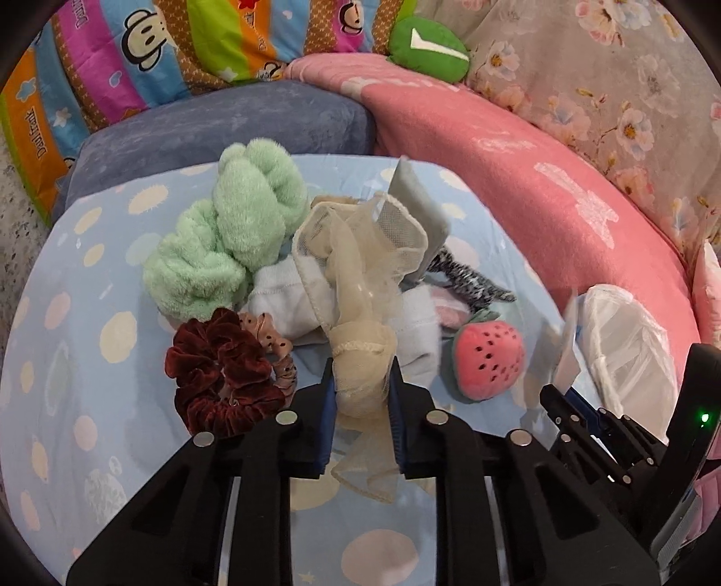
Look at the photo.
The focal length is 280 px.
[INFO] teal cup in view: No.
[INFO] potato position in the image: Not found.
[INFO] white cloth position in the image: column 289, row 302
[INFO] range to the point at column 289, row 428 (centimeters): 7
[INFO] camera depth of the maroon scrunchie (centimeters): 14
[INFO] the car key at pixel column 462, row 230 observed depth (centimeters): Can't see any car key.
